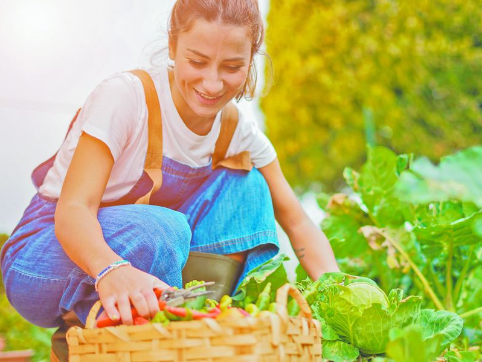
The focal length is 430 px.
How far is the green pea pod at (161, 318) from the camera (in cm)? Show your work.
Edges: (150, 321), (170, 321)
Real size ≈ 3.0 cm
Apparent size = 170 - 150 = 20 px
Distance = focal length × real size / apparent size = 430 × 3.0 / 20 = 64.5 cm
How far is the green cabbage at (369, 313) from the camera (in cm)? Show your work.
Edges: (318, 309), (420, 309)
Real size ≈ 21.3 cm
Apparent size = 420 - 318 = 102 px
Distance = focal length × real size / apparent size = 430 × 21.3 / 102 = 89.8 cm
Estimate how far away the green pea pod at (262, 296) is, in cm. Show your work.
Edges: (270, 282), (259, 310)
Real size ≈ 5.5 cm
Apparent size = √((270 - 259)² + (310 - 282)²) = 30 px
Distance = focal length × real size / apparent size = 430 × 5.5 / 30 = 78.8 cm
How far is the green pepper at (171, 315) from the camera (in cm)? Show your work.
Edges: (163, 310), (180, 320)
Real size ≈ 3.1 cm
Apparent size = √((180 - 163)² + (320 - 310)²) = 20 px
Distance = focal length × real size / apparent size = 430 × 3.1 / 20 = 66.7 cm
